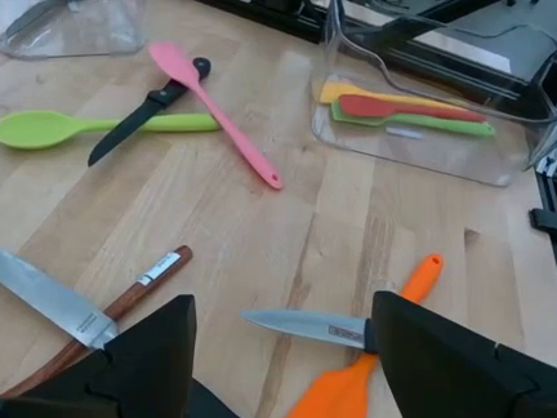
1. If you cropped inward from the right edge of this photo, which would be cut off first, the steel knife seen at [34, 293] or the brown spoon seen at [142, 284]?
the brown spoon
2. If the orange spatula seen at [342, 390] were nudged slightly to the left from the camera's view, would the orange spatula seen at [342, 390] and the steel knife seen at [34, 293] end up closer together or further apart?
closer together
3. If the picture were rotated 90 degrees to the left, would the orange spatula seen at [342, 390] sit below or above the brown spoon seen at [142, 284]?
above
